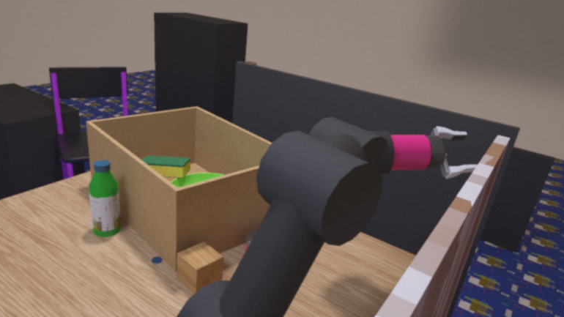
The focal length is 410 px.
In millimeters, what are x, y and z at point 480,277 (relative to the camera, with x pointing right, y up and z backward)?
(1131, -677, -2353)

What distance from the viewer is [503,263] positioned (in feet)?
8.233

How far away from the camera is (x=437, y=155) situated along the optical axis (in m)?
0.690

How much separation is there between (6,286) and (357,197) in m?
0.612

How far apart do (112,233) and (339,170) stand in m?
0.600

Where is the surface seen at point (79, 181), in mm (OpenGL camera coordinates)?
(-510, -59, -1021)

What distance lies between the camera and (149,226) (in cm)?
79.8

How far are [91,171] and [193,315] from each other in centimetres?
65.4

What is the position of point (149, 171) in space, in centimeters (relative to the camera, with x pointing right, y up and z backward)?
(-24.4, -2.4, -74.7)

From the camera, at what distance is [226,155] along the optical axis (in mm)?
1068

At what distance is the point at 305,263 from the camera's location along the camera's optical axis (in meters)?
0.442

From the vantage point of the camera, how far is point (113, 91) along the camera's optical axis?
2.506m

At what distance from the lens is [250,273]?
0.439 m

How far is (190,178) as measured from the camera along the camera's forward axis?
0.988 metres

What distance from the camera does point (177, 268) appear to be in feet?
2.373

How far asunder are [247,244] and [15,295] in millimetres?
400

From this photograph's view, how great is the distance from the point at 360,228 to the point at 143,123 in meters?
0.741

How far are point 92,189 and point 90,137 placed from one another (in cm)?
20.6
